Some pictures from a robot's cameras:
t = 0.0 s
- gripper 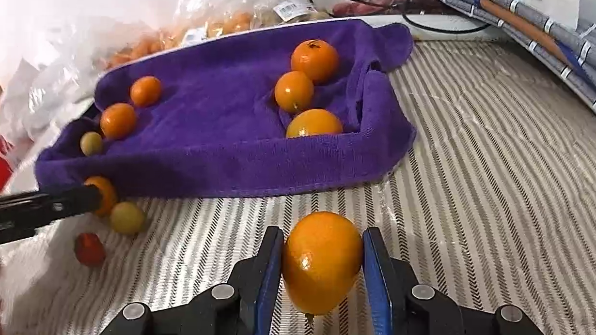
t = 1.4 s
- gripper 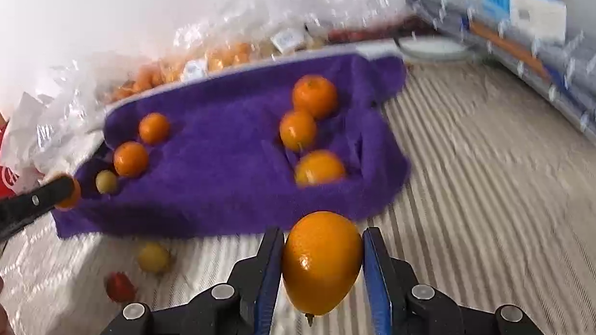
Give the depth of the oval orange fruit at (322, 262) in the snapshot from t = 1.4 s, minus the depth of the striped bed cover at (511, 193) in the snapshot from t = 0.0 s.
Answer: -0.053 m.
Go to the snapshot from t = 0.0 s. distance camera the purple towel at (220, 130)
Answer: 0.237 m.
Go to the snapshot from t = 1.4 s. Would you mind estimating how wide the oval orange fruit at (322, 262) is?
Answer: 0.029 m.
